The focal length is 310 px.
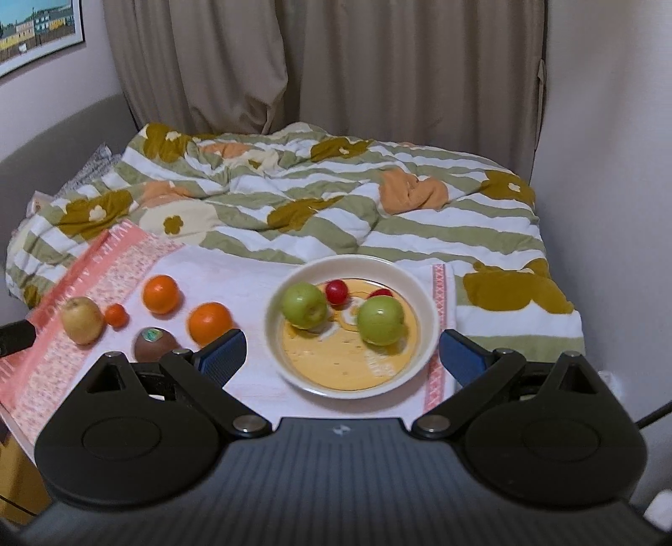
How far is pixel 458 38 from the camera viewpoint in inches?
38.49

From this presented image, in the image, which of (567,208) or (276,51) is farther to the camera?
(276,51)

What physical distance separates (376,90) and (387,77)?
81 mm

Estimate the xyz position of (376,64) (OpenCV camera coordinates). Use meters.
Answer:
(0.159, -0.833, 1.162)

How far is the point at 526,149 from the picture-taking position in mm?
1109

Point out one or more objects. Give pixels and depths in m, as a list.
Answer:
- kiwi [153,345]: 0.311 m
- plate [424,294]: 0.363 m

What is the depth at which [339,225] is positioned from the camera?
774 mm

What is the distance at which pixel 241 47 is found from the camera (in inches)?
43.09

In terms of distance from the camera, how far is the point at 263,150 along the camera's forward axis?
1198mm

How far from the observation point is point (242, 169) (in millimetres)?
1010

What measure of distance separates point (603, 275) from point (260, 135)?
1465 millimetres

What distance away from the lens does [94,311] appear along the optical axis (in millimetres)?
350

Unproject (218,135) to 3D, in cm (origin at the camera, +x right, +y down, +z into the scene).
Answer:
(-60.0, -60.8, 139.1)

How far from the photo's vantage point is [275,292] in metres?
0.38

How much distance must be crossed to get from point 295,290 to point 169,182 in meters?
0.91

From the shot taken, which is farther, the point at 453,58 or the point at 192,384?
the point at 453,58

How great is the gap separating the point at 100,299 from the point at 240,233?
1.519ft

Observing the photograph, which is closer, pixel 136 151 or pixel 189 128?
pixel 136 151
